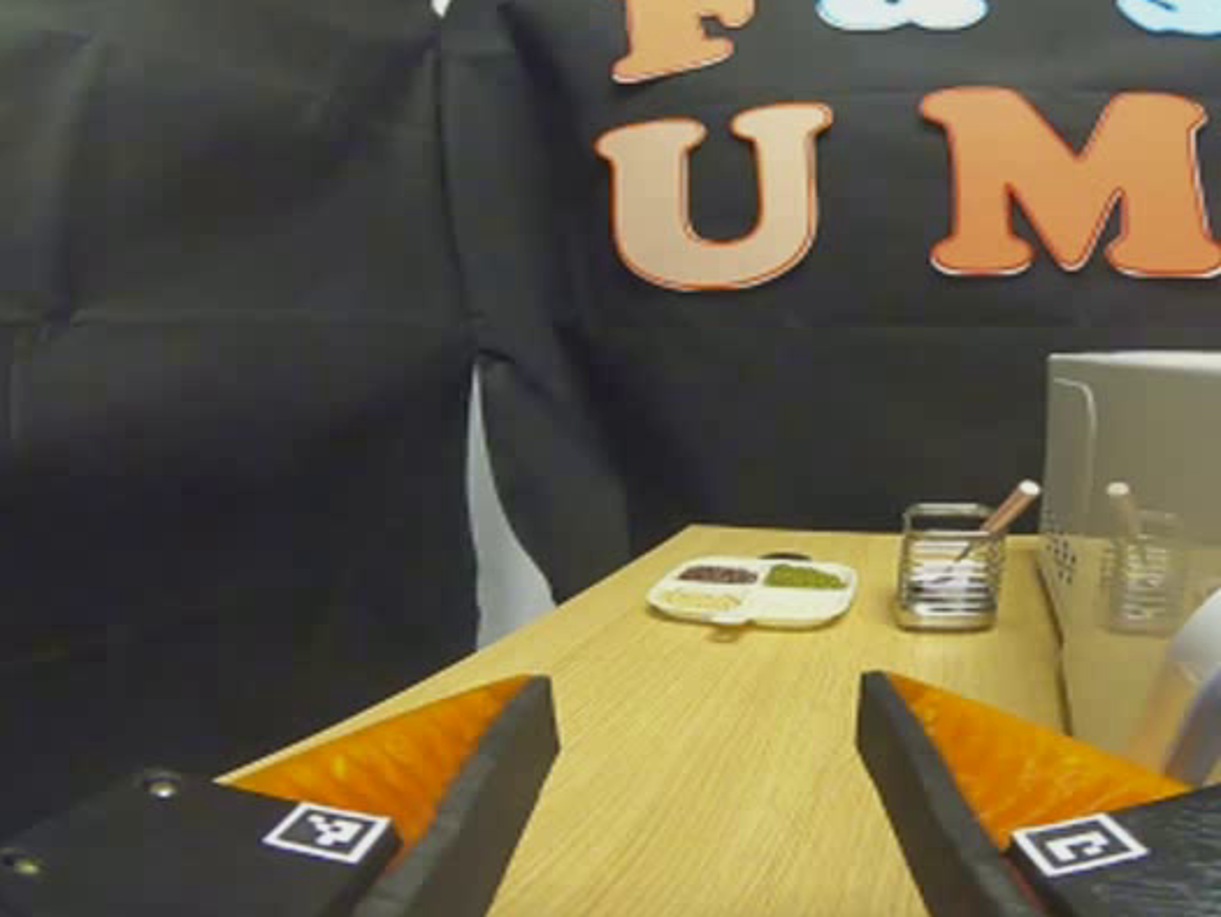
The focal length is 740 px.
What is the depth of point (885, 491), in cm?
100.6
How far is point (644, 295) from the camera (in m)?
1.063
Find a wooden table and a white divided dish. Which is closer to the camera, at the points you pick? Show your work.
Wooden table: at (702, 874), depth ≈ 26.4 cm
White divided dish: at (753, 590), depth ≈ 65.5 cm
Comparison: 26.4 < 65.5
Closer: wooden table
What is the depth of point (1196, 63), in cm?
79.0
